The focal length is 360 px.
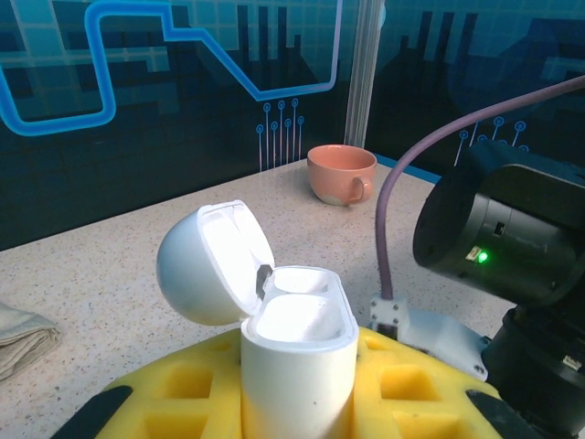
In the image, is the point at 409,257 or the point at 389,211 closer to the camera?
the point at 409,257

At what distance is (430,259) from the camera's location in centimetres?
17.3

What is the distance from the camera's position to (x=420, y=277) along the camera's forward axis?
17.86 inches

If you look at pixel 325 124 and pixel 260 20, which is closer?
pixel 260 20

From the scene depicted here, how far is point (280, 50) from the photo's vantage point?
0.66 metres

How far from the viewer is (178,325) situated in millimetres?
373

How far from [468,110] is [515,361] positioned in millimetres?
608

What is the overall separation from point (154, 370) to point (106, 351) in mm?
328

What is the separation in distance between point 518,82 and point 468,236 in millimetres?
601

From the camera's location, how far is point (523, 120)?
61.7 cm

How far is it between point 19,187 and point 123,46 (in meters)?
0.23

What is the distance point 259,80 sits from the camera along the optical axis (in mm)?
652

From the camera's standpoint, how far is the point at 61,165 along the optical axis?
487mm

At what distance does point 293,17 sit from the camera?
2.131 feet

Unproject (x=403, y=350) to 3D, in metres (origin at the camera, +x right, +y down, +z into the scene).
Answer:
(0.024, 0.028, 0.076)

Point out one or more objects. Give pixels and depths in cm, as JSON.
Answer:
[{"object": "charging case", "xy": [297, 334], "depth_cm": 6.9}]

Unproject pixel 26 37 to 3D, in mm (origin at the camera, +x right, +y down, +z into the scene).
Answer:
(-310, -212, 412)

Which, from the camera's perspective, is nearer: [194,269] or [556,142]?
[194,269]
